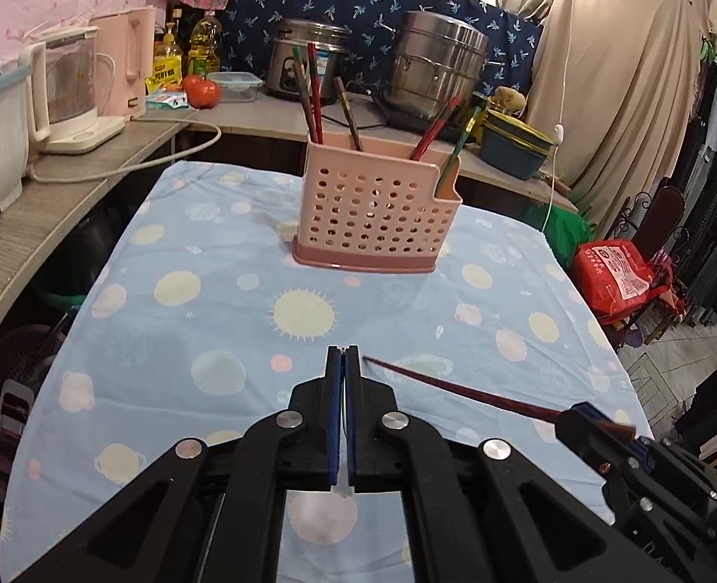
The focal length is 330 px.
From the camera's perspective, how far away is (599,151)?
102.6 centimetres

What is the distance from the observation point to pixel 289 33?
0.71 meters

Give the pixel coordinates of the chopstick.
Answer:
[449, 385]

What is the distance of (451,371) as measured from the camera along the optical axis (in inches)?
12.36

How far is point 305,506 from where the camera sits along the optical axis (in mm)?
195

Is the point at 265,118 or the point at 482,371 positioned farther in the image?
the point at 265,118

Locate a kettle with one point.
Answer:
[72,90]

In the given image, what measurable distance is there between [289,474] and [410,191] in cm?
31.4

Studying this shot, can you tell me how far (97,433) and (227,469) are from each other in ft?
0.72

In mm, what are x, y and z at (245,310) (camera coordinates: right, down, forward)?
(-112, 20, 312)

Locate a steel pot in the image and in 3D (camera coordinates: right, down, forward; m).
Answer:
(435, 68), at (0.216, -0.591, 0.709)

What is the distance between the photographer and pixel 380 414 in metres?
0.09

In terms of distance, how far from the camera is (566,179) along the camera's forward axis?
1181mm

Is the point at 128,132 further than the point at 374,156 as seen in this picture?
Yes

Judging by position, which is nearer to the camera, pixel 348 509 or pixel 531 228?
pixel 348 509

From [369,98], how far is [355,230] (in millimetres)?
999

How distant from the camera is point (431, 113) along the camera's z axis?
821mm

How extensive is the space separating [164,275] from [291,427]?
31.4cm

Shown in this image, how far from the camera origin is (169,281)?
1.023 feet

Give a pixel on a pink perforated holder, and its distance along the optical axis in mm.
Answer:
(374, 212), 346 mm

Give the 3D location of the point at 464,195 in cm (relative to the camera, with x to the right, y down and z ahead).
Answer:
(31.5, -27.9, 89.9)
